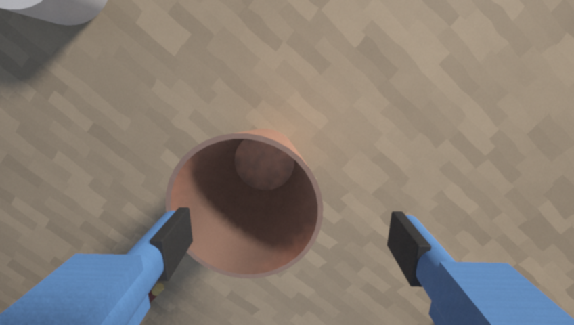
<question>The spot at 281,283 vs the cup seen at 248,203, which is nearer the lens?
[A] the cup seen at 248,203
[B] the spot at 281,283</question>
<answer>A</answer>
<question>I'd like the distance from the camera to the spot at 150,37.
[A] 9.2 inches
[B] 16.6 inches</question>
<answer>A</answer>
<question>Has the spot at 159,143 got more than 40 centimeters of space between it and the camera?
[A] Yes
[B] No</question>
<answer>B</answer>
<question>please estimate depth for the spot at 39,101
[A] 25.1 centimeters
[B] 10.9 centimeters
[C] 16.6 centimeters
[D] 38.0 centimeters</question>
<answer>A</answer>
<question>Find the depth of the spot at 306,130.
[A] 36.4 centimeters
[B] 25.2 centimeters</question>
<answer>B</answer>
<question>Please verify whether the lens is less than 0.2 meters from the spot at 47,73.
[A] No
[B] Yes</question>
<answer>A</answer>
